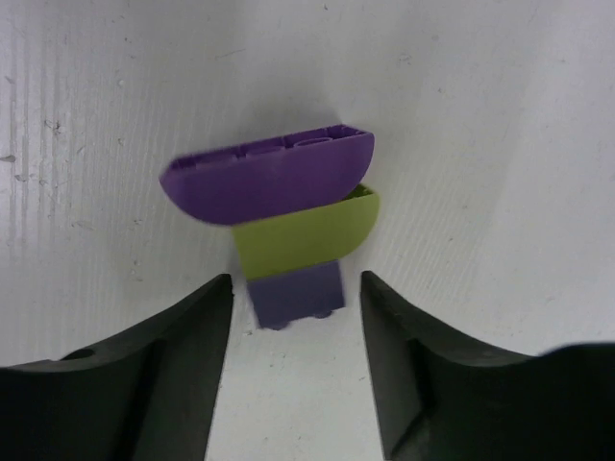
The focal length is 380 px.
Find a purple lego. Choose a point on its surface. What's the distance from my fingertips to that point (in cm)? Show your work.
Where the fingertips would meet: at (296, 282), depth ≈ 14.9 cm
Purple lego: at (310, 292), depth ≈ 13.0 cm
Ahead = object depth − fingertip depth = 13.0 − 14.9 = -1.9 cm
Right of the fingertips ≈ 0.6 cm
Down from the fingertips ≈ 0.1 cm
Distance = √(ahead² + right² + down²) = √((-1.9)² + 0.6² + 0.1²) = 2.0 cm
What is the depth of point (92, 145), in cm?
12.7
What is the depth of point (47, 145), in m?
0.124
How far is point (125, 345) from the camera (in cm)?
8.0
